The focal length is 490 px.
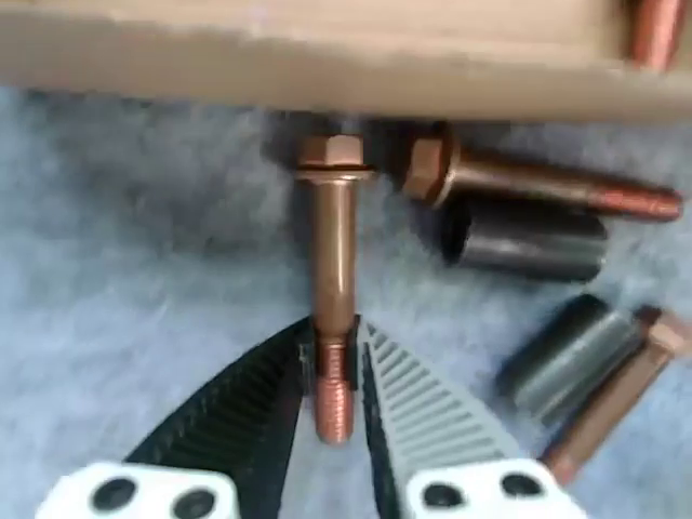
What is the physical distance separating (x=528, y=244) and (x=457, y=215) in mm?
17

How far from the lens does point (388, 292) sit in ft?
0.395

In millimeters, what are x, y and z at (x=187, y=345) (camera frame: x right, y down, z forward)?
(-38, 20, 117)

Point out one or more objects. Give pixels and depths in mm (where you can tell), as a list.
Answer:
- copper bolt [332, 250]: 106 mm
- black sleeve [523, 239]: 107 mm
- cardboard box [324, 64]

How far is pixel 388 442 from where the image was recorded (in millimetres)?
85

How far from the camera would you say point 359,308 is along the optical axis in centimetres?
12.0

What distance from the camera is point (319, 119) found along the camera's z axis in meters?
0.111

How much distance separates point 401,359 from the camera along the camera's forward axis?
0.106 metres

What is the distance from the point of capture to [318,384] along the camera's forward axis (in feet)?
0.380

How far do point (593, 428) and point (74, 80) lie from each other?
0.446 ft

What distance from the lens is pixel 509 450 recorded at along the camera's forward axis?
3.26 inches

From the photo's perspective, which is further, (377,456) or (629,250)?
(629,250)

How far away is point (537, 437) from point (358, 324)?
61 millimetres

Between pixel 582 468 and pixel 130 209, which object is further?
pixel 582 468

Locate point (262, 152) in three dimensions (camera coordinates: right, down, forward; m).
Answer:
(-0.019, -0.024, 0.110)

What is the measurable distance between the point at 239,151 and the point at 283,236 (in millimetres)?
21

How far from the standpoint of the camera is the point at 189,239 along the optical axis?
0.112 m

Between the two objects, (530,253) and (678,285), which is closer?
(530,253)
